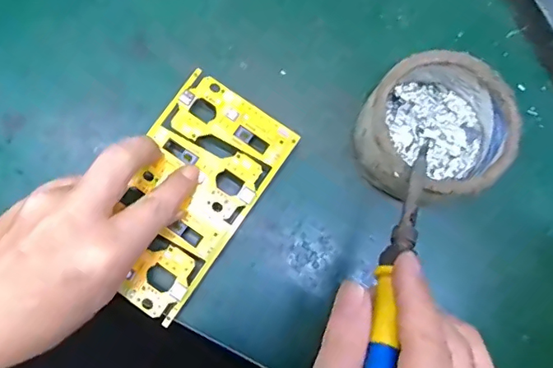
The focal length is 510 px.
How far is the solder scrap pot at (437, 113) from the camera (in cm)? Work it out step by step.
Endpoints: (354, 126), (522, 126)
Physical size ~ 10.3 cm
Size in the image = 522 - 354 = 168 px
Depth = focal length * physical size / size in the image = 510 * 10.3 / 168 = 31.3 cm
